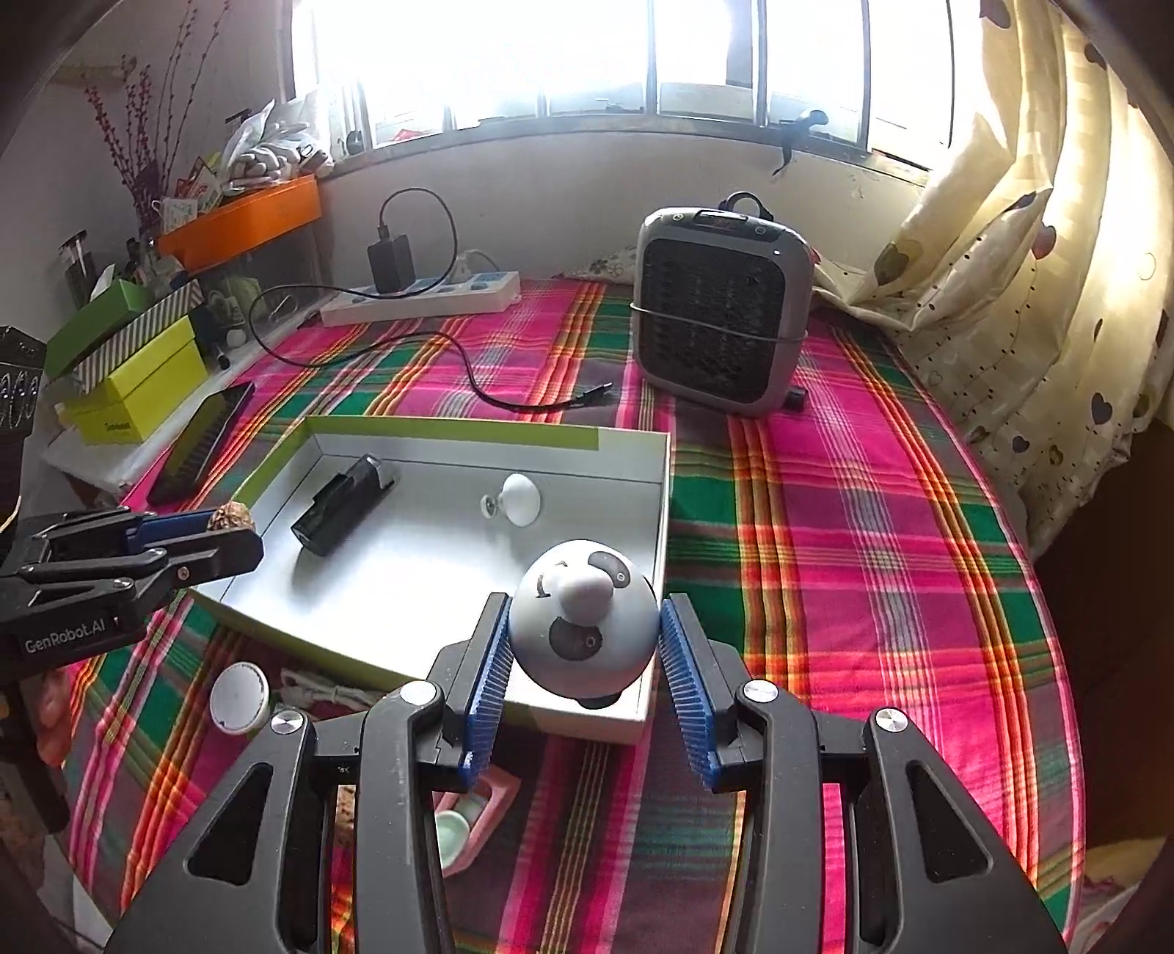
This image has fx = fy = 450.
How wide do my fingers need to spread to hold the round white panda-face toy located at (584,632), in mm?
38

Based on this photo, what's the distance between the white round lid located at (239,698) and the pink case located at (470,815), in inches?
4.2

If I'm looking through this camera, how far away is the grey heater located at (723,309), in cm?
25.3

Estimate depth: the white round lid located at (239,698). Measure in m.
0.131

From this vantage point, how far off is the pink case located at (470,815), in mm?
119

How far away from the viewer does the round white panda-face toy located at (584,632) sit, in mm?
104

